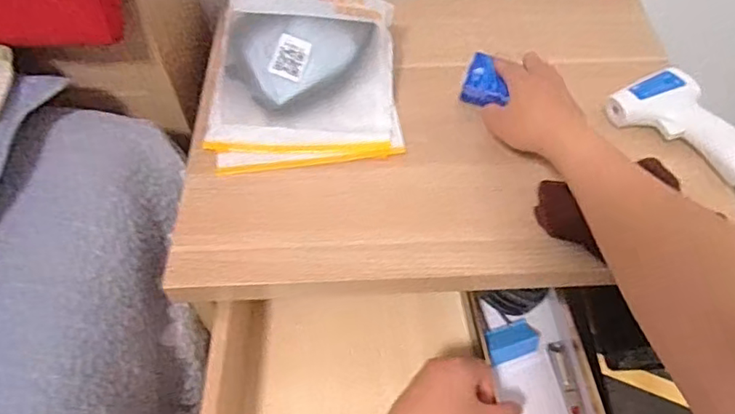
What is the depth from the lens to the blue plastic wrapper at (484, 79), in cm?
56.4
